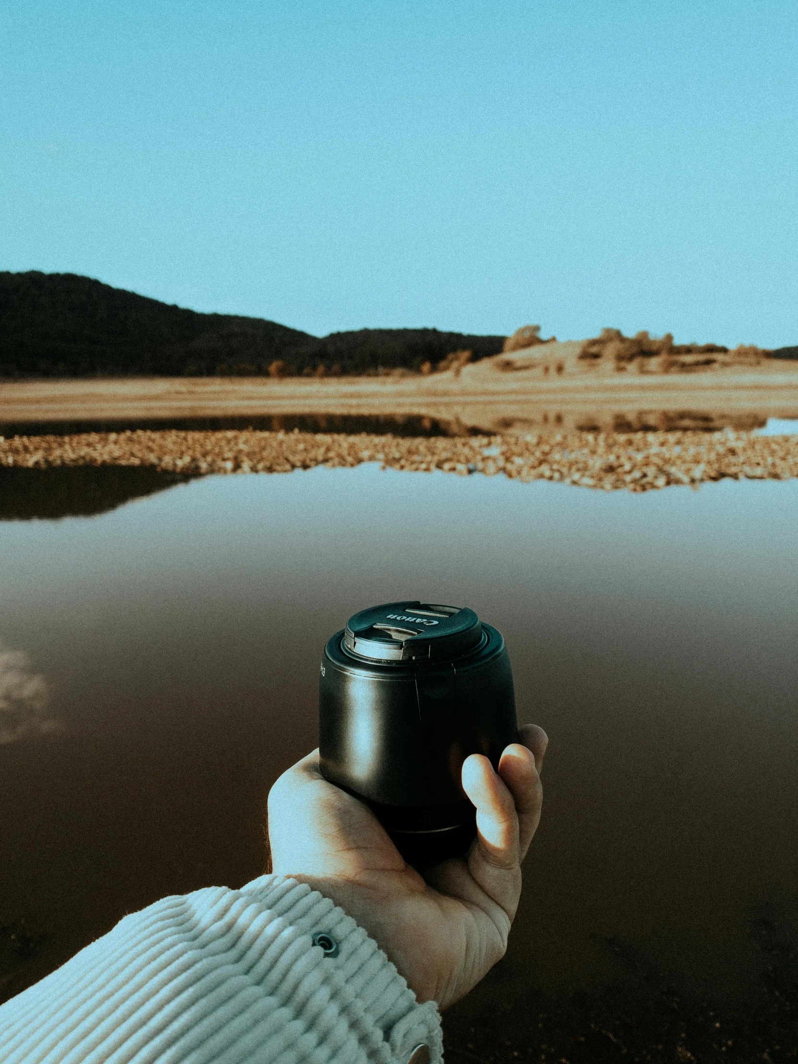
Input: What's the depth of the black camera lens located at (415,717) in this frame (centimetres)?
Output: 28.0
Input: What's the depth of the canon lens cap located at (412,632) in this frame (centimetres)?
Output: 29.1
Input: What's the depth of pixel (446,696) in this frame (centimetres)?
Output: 28.0
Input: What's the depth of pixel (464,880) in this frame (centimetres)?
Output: 32.3
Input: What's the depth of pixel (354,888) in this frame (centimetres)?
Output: 28.8
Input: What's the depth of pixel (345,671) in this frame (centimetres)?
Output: 29.2
